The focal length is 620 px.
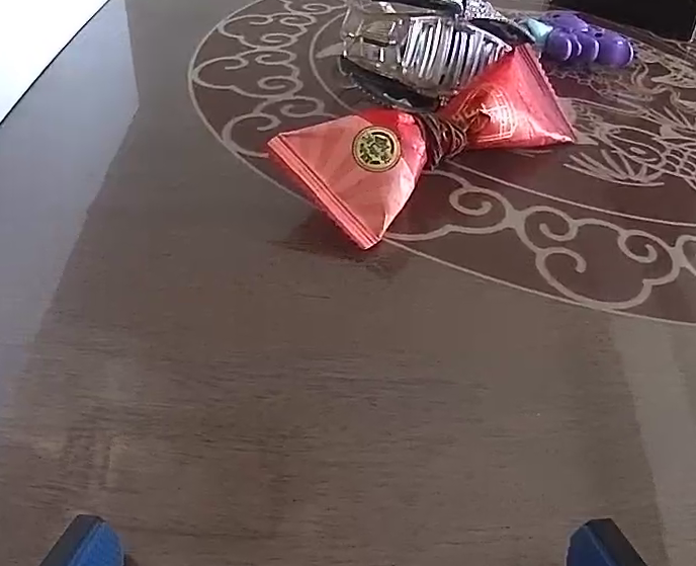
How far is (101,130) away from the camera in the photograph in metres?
0.228

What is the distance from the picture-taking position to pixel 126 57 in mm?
279

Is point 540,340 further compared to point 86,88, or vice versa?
point 86,88

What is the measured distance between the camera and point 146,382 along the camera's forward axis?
5.66 inches

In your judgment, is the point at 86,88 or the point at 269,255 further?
the point at 86,88

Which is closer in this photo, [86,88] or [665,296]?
[665,296]

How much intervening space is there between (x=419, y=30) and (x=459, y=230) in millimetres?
70

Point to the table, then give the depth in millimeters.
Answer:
(355,385), 146 millimeters

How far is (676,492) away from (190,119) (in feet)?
0.679

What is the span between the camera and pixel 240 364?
0.149 meters

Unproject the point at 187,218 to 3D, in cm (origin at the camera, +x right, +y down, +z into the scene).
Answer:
(-4.9, -2.1, 18.8)

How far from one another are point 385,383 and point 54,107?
0.195 m

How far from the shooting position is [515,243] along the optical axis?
0.614 ft

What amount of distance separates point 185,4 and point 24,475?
0.975 feet

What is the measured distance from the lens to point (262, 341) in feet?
0.507

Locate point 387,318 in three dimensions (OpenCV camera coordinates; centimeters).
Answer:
(1.0, 0.9, 16.2)

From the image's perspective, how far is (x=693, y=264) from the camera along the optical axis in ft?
0.615

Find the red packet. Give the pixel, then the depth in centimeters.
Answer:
(416, 152), 18.4 centimeters

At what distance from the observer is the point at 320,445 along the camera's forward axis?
0.134 meters
